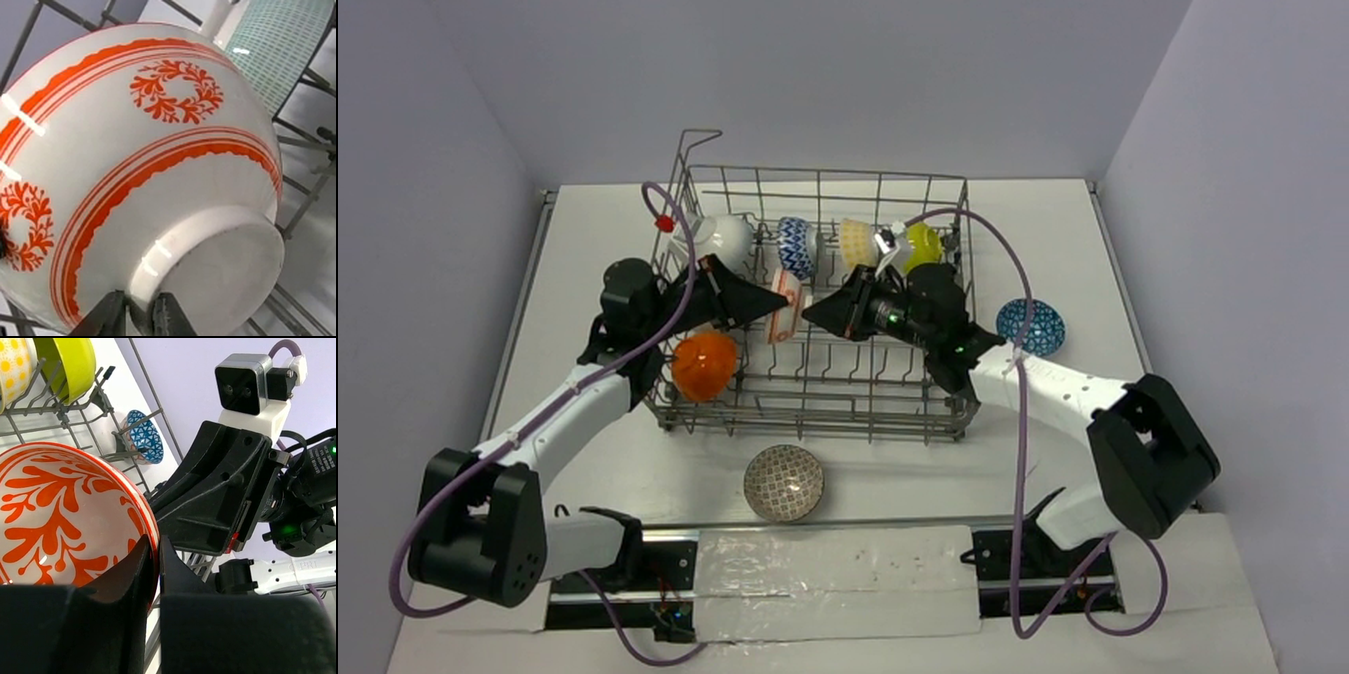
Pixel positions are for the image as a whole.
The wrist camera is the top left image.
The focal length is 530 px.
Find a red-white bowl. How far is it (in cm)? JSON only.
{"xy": [121, 174], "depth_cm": 13.5}
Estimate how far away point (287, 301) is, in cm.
35.6
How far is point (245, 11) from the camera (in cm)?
30.7
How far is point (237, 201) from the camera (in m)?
0.145
